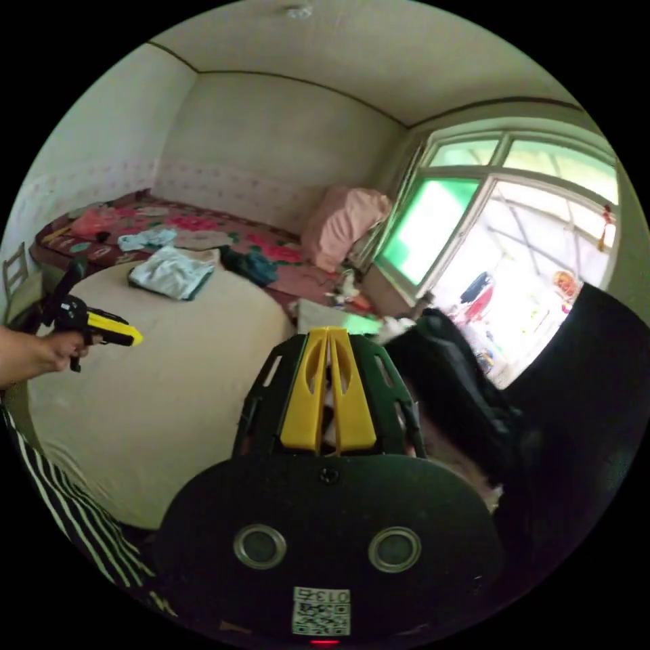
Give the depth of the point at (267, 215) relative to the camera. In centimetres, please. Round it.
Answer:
Roughly 213 cm.
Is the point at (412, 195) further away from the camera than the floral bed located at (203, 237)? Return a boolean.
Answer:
true
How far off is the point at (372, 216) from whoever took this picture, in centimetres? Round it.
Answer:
151 cm from the camera.
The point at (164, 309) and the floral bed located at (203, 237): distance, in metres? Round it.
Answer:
1.05 m or so.
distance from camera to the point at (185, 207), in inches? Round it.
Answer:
Maybe 67 in.
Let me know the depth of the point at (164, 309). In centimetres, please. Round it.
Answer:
About 51 cm from the camera.
